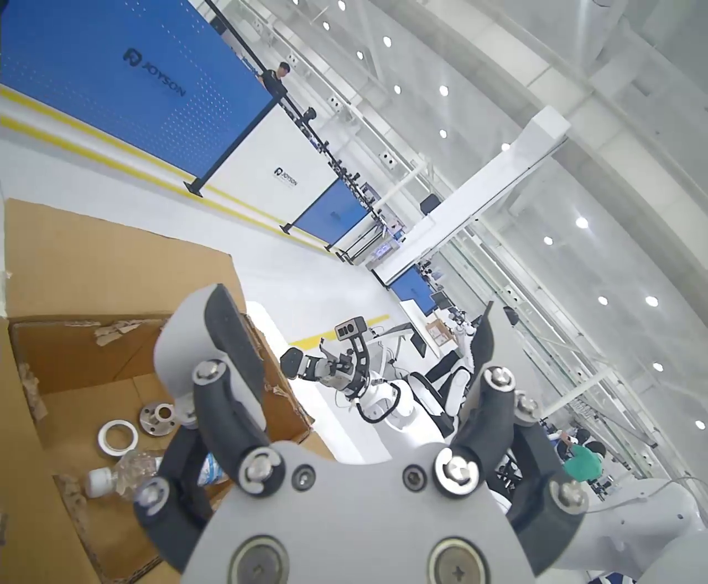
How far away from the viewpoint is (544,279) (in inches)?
290.04

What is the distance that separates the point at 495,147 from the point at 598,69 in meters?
2.650

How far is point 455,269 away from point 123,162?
7790mm

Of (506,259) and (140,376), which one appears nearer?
(140,376)

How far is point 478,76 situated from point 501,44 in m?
0.900

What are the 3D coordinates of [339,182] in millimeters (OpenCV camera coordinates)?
(-274, -1457, 3490)

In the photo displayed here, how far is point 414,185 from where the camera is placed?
304.45 inches

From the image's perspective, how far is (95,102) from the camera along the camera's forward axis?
1.376 meters

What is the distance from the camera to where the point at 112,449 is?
319 millimetres

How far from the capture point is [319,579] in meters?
0.046

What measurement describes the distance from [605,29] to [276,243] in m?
7.618

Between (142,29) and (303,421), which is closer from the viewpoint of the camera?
(303,421)

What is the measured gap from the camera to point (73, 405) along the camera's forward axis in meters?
0.317

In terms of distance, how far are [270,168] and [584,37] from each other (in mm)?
7528

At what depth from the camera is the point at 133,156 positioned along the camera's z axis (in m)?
1.776

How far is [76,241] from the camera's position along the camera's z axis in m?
0.269

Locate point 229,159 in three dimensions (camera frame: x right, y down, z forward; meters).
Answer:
(-1.142, -1.158, 2.248)

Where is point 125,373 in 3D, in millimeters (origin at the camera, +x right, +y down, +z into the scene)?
(-355, 122, 379)

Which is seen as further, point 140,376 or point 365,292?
point 365,292

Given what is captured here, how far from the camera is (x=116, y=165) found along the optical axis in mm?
1615

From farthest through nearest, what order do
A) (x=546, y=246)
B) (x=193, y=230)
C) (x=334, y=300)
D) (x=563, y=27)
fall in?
(x=546, y=246) → (x=563, y=27) → (x=334, y=300) → (x=193, y=230)

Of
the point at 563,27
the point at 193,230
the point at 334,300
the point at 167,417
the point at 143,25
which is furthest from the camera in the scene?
the point at 563,27

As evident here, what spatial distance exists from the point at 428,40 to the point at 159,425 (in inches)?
371.41
